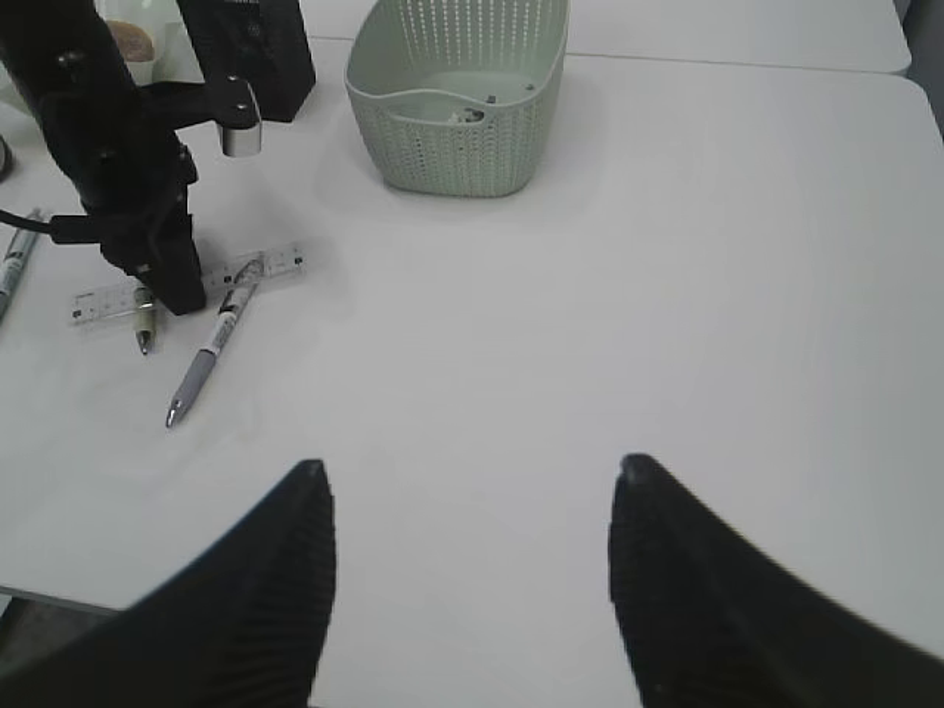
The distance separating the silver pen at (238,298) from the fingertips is 41.6 cm.
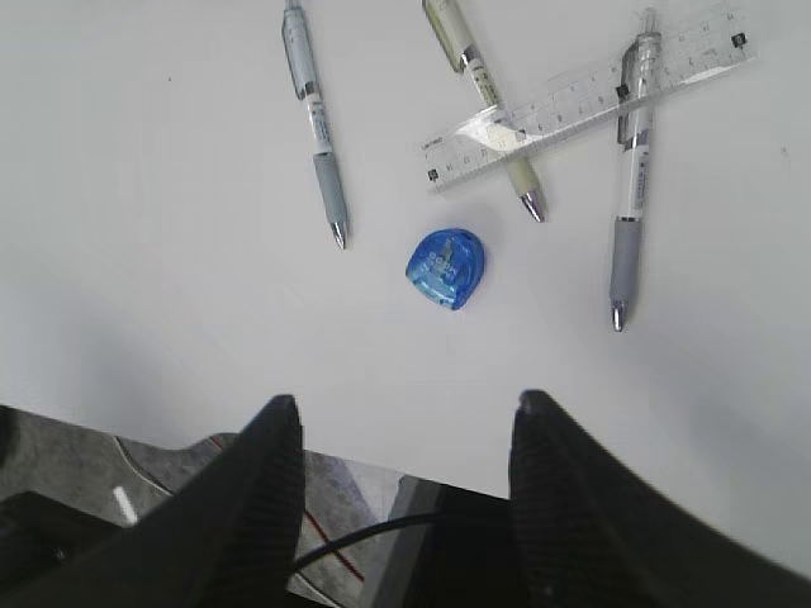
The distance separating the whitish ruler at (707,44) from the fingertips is 24.1 cm.
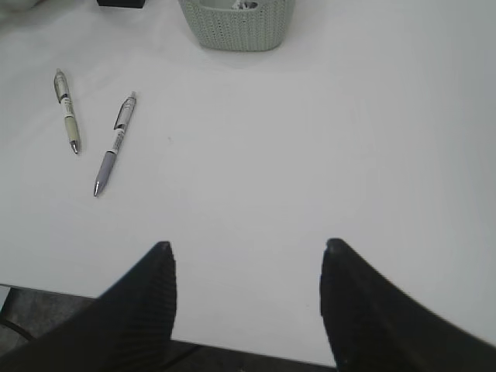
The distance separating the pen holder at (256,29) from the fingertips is 41.2 cm.
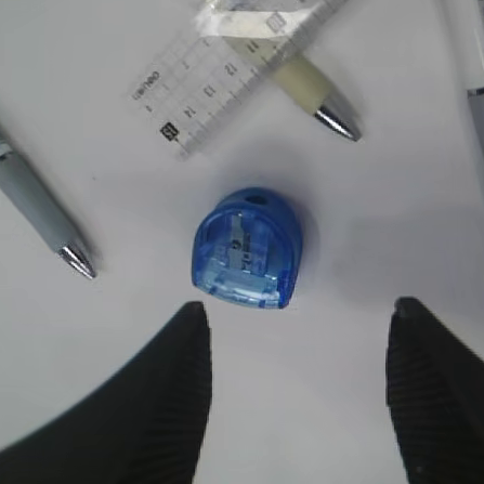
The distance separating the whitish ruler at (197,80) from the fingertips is 8.6 cm.
